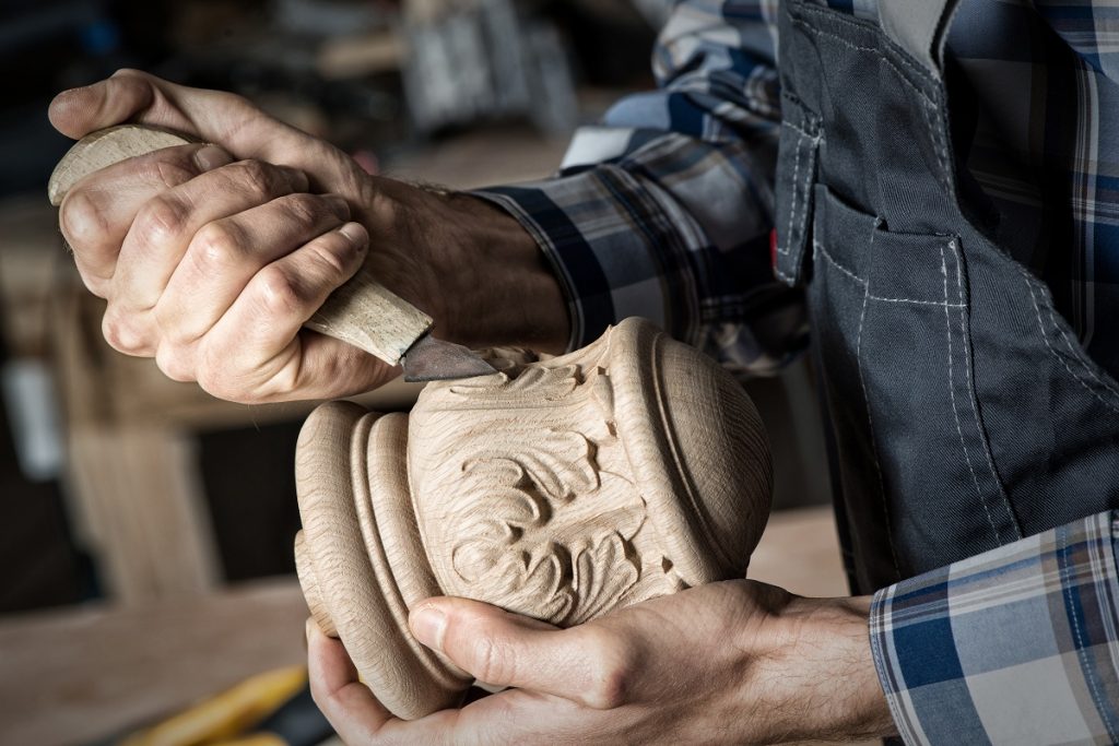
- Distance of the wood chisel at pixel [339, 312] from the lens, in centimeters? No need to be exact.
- 53cm
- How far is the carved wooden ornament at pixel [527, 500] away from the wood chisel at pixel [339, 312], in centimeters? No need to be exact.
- 9cm
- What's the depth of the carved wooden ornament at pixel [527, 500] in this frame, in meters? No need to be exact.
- 0.53m
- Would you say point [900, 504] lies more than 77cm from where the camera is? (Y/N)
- N
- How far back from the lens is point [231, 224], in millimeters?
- 517mm
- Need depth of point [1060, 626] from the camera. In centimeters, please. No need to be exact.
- 50cm
